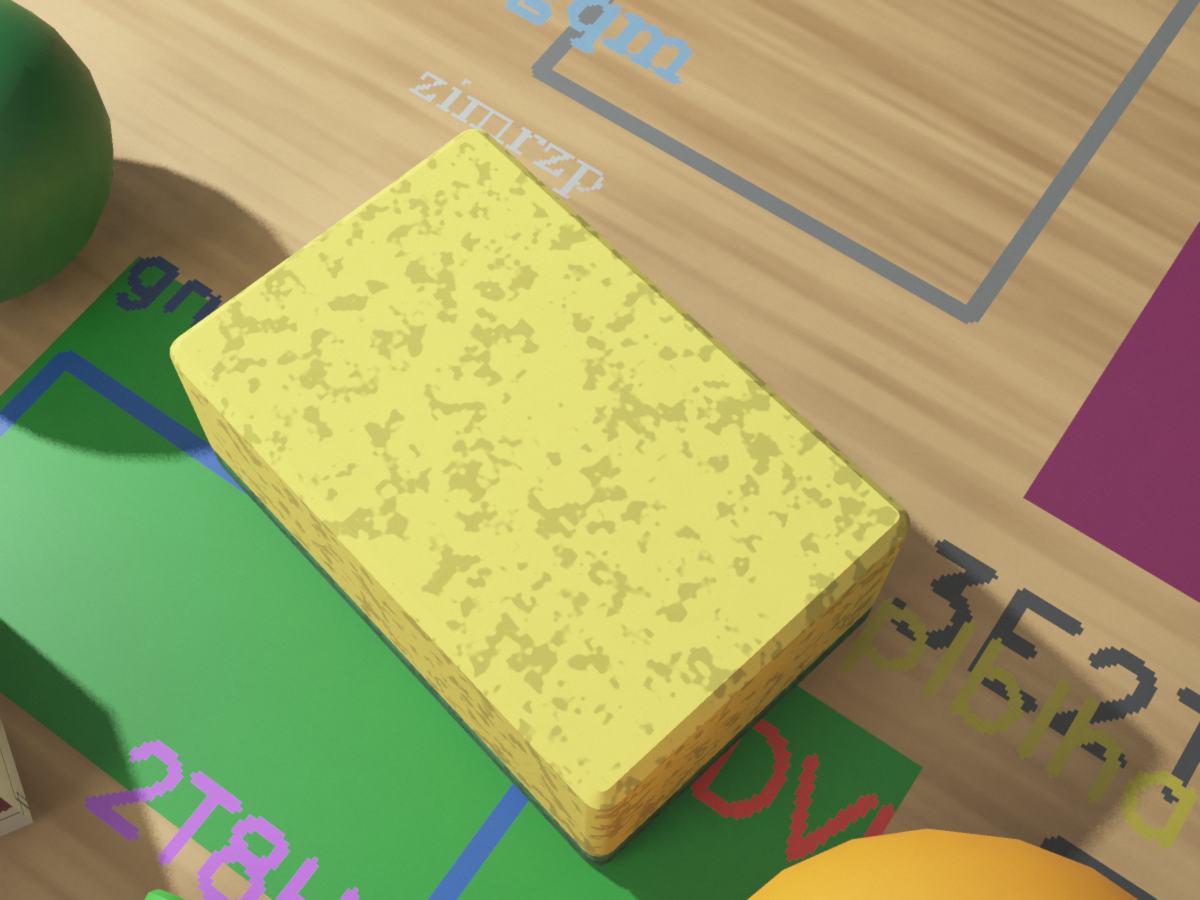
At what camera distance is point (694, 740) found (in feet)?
0.76

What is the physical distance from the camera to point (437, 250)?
0.26 m

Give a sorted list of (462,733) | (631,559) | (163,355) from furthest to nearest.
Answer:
(163,355)
(462,733)
(631,559)

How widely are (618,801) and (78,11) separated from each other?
0.688 feet

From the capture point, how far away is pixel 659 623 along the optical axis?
231 millimetres

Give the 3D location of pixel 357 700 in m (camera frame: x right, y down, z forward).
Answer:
(-0.041, 0.042, 0.267)

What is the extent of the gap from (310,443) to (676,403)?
0.06 meters

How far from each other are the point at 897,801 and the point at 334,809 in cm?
9.2

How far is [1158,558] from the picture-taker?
280 millimetres

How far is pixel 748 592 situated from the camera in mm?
233

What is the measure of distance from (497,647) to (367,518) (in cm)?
2.8

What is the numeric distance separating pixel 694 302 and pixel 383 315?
7.2 centimetres

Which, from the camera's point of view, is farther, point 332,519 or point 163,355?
point 163,355

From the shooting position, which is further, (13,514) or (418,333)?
(13,514)

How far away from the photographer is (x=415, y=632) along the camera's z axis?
0.24 meters

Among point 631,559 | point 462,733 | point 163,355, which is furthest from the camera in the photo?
point 163,355

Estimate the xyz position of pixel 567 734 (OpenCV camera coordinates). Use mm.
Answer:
(-5, 40, 223)

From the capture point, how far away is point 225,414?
0.809ft

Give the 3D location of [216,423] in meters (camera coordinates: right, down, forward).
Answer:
(-0.062, -0.004, 0.257)

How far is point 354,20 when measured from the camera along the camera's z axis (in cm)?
33.1

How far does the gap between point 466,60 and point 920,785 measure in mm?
170

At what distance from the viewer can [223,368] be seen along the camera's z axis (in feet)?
0.81
